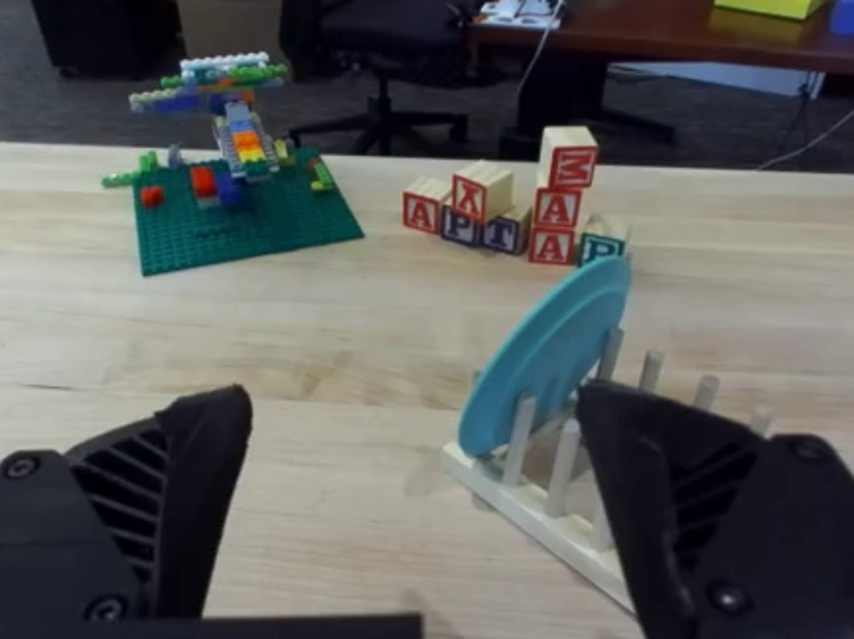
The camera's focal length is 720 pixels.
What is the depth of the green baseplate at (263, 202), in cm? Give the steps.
Actual span ≈ 15.7 cm
Opposite edges: (137, 225), (337, 189)
Apparent span = √((337 - 137)² + (225 - 189)²) = 203 px
Depth = focal length · actual span / apparent span = 720 · 15.7 / 203 = 55.7 cm
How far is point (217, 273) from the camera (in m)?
0.504
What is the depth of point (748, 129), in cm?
265.3
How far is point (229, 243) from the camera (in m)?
0.528
